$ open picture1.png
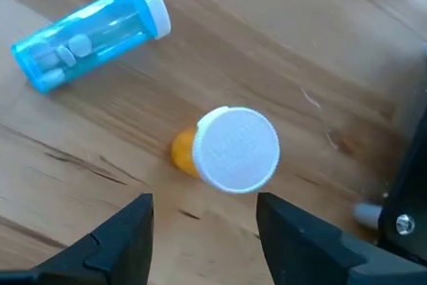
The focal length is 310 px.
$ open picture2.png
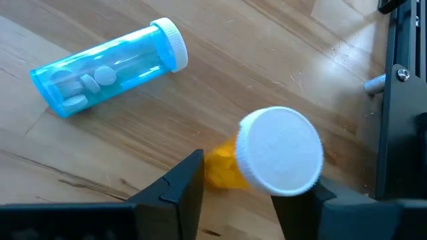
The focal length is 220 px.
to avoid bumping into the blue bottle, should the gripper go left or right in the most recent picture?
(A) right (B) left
(A)
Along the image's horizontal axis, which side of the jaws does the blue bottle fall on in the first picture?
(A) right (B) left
(B)
